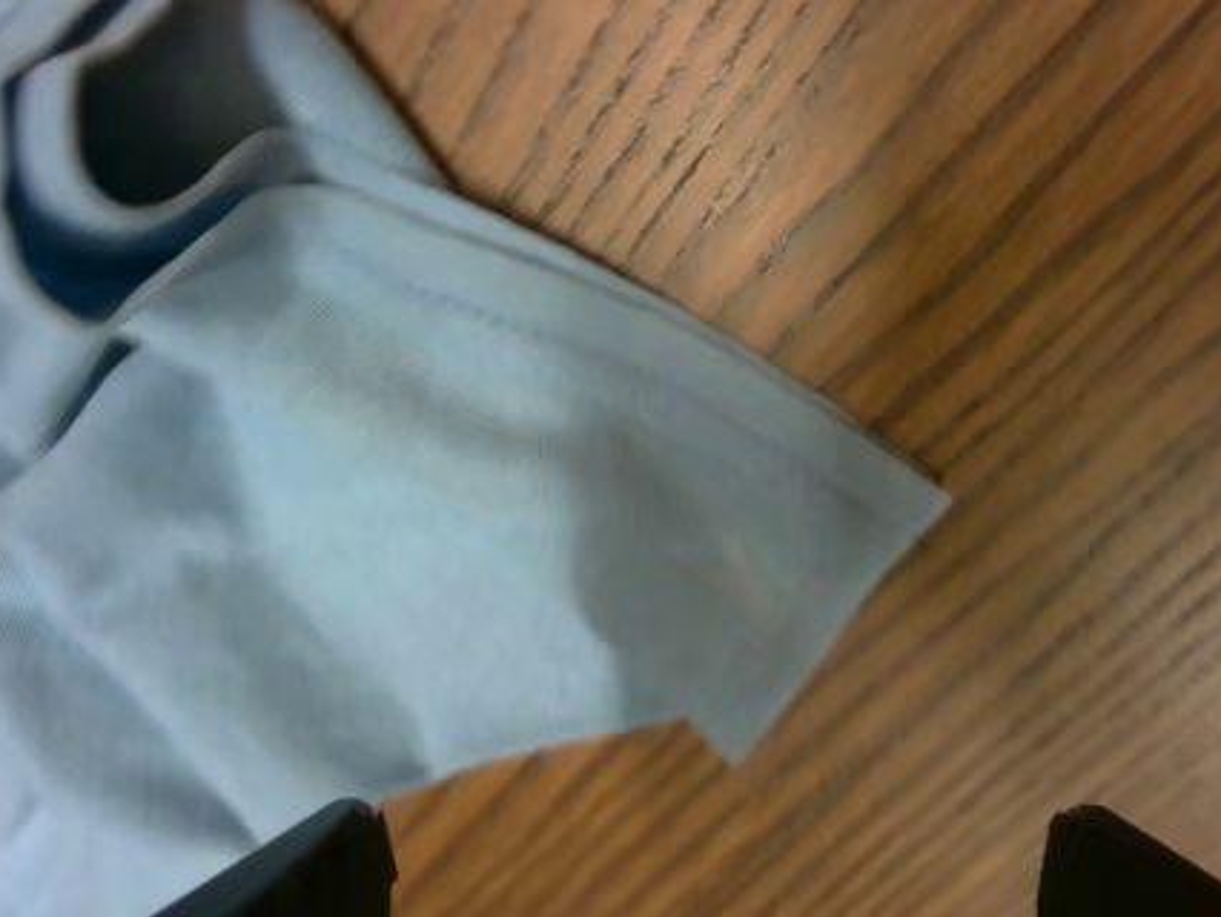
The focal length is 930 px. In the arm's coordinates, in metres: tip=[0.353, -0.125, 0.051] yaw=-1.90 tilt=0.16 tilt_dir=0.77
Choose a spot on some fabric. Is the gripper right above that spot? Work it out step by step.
Fabric: pixel (316, 511)
Where the gripper would land: (766, 613)
Offset right in the picture ≈ -0.079 m
Offset up in the picture ≈ 0.010 m
Picture right, in the arm's axes = (cos(yaw), sin(yaw)) = (cos(-1.90), sin(-1.90)) = (-0.323, -0.946)
Picture up, in the arm's axes = (-sin(yaw), cos(yaw)) = (0.946, -0.323)
Move = offset right × picture right + offset up × picture up = -0.079 × (-0.323, -0.946) + 0.010 × (0.946, -0.323) = (0.035, 0.072) m
Goal = tip + move = (0.353, -0.125) + (0.035, 0.072) = (0.388, -0.053) m
Length of the move = √(0.035² + 0.072²) = 0.080 m
Lined up (within 0.02 m)? 0.080 ≥ 0.02, so no
